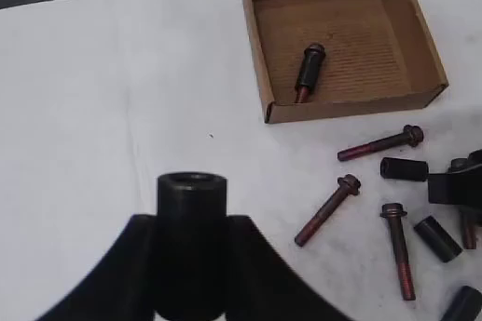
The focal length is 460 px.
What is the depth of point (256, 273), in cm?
8.6
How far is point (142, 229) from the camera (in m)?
0.104
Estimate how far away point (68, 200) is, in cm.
40.1
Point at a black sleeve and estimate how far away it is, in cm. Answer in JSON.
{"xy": [192, 201], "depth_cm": 10.6}
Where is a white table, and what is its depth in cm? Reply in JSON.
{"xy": [25, 109], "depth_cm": 44.4}
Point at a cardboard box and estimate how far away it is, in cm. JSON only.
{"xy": [351, 109], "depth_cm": 41.1}
